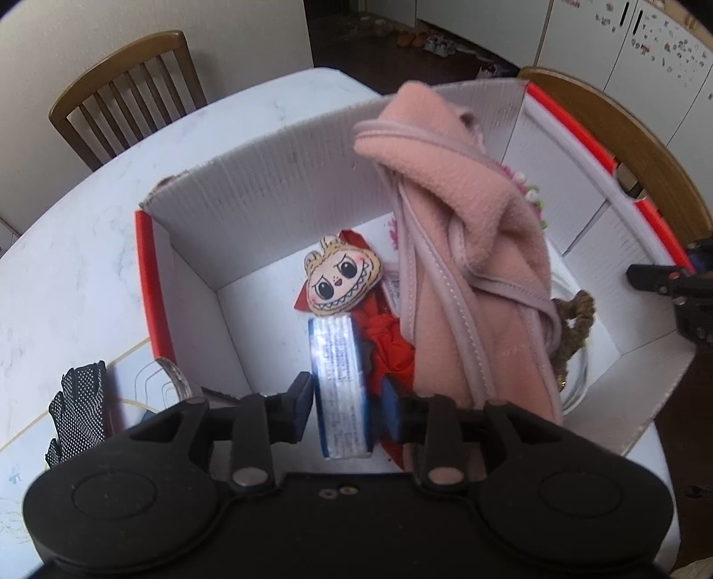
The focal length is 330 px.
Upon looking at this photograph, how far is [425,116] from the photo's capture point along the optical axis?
127 mm

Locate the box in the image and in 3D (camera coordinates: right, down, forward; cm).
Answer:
(267, 178), at (-4.8, -7.3, 17.9)

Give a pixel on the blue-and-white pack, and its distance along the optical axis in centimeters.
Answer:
[341,383], 14.8 centimeters

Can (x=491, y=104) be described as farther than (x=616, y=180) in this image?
Yes

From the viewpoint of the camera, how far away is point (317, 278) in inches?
7.87

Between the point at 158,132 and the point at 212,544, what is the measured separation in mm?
462

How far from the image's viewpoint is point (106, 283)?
25.8cm

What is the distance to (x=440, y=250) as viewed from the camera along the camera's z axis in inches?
4.88

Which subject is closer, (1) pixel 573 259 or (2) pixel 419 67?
(1) pixel 573 259

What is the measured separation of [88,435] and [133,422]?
50 mm

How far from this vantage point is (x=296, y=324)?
0.750 ft

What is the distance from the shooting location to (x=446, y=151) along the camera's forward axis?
11.9cm

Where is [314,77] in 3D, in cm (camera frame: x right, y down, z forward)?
(-4.7, -29.6, 35.8)

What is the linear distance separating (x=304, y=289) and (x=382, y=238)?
0.070 metres

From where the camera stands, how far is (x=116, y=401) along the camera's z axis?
214 millimetres

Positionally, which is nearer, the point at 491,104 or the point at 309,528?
the point at 309,528

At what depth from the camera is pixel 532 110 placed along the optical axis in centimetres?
18.7

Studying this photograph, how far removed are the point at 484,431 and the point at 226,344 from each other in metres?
0.170

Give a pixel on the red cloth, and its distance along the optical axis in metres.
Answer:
[390, 349], 0.175 metres

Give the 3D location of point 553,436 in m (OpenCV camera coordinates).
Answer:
(0.053, 0.034, 0.070)
